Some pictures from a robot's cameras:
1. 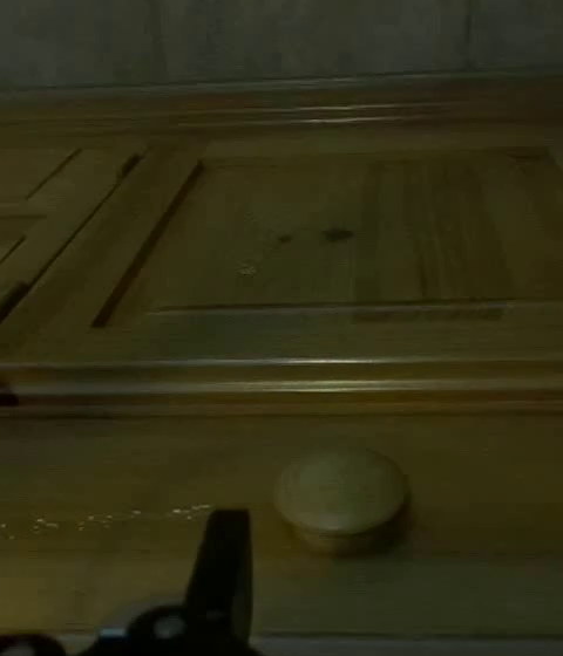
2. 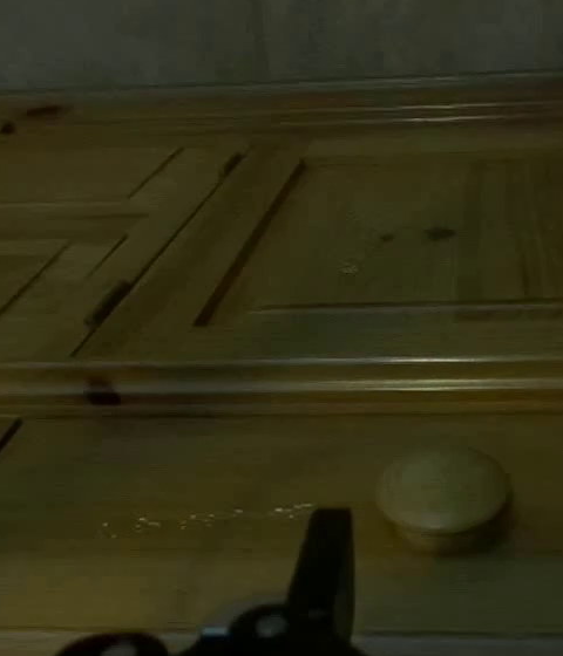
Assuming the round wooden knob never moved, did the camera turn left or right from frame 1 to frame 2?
left
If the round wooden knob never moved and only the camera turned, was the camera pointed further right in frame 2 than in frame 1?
no
